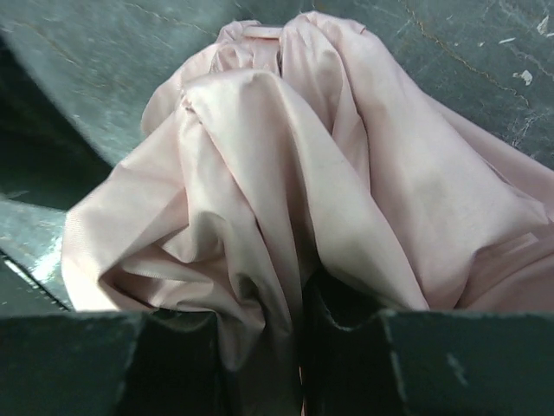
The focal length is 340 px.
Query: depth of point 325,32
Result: 12.1cm
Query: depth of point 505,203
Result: 10.5cm
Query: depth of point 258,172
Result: 8.2cm
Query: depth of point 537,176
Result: 15.6cm
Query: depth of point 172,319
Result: 7.0cm
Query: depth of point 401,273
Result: 8.5cm
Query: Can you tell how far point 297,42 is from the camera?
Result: 11.9cm
